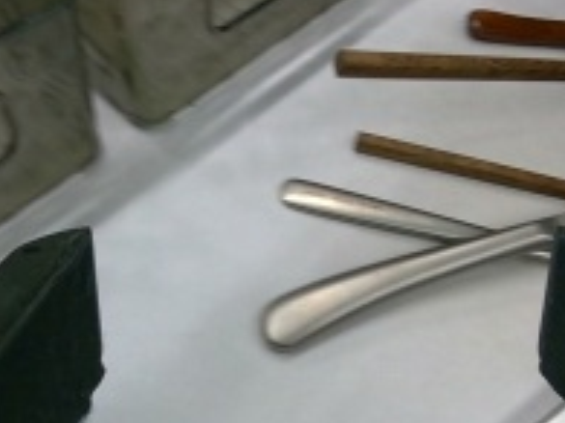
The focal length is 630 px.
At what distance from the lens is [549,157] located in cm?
26.8

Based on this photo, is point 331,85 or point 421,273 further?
point 331,85

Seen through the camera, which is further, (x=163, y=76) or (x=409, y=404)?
(x=163, y=76)

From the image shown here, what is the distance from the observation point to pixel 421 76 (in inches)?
11.29

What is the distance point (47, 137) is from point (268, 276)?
9.0 cm

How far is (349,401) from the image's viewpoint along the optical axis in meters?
0.202

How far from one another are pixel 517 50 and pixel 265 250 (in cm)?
16.9

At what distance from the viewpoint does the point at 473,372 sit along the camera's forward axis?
0.694 feet

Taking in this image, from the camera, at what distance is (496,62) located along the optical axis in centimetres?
29.1

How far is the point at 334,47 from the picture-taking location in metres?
0.294

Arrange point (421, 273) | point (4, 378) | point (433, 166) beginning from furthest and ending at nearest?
point (433, 166) > point (421, 273) > point (4, 378)

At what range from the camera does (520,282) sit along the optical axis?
0.233 m

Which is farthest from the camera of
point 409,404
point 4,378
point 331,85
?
point 331,85

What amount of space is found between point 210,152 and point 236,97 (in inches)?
1.27

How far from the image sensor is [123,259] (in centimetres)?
22.3

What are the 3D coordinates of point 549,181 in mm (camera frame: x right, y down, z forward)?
(107, -12, 255)

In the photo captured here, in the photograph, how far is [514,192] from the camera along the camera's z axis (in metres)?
0.256

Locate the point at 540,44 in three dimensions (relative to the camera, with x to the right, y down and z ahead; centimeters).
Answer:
(12.5, -8.1, 30.7)

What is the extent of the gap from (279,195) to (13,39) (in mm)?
110

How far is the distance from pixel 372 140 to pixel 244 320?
0.306 feet

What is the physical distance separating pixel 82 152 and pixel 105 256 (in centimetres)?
4.1

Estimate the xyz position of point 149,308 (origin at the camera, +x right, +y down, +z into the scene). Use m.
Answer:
(-0.045, 0.033, 0.214)

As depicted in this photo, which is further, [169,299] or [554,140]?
[554,140]
